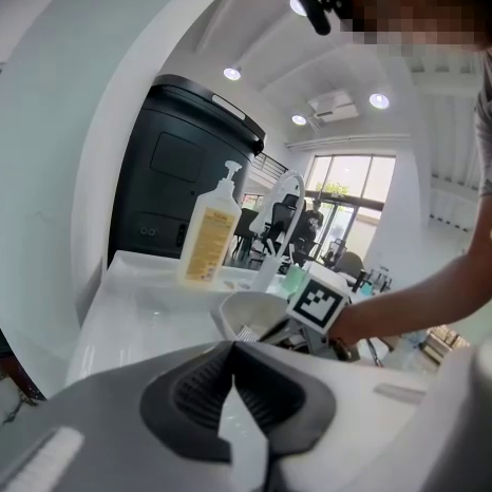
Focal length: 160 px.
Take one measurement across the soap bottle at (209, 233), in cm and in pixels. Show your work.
Actual size ≈ 31.1 cm
Opposite edges: (192, 286), (233, 162)
Apparent size = √((233 - 192)² + (286 - 162)²) = 131 px
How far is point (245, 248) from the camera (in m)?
3.053
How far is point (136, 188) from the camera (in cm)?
42.2
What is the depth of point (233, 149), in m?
0.533
